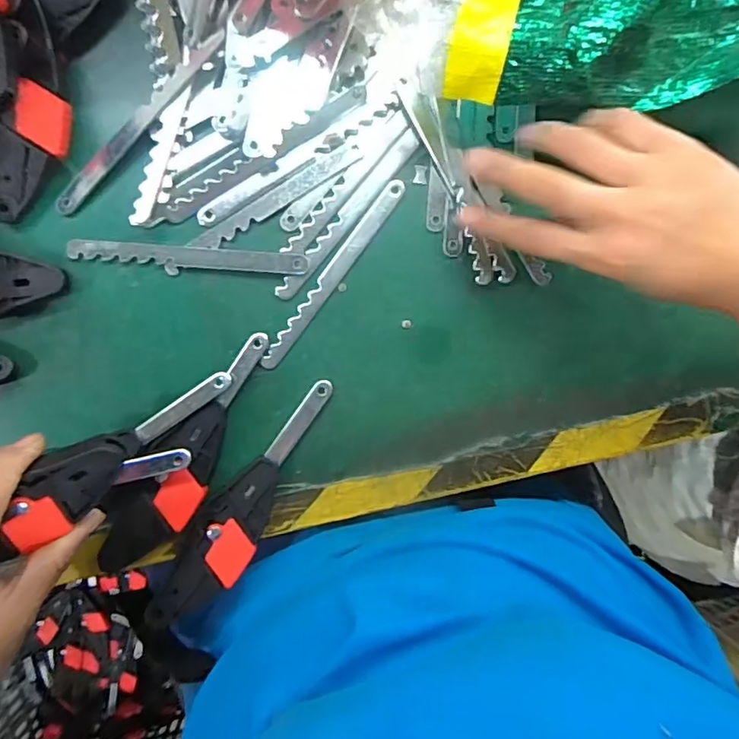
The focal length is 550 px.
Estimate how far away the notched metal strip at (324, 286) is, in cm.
35.7
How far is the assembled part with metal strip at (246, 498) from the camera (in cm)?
35.5
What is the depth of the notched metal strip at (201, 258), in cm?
34.6
